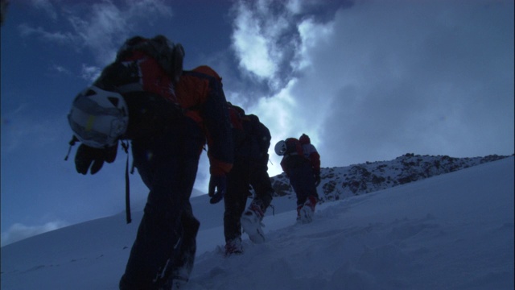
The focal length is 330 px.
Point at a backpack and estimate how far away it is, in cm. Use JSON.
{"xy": [156, 52], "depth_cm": 163.9}
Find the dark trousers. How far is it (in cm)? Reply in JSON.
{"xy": [242, 192], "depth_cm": 249.3}
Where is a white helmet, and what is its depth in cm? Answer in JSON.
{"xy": [98, 117], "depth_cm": 144.2}
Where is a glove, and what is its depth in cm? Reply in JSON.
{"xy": [93, 158], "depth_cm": 161.7}
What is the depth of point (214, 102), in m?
1.863
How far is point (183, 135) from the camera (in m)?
1.656
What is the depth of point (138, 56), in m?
1.644
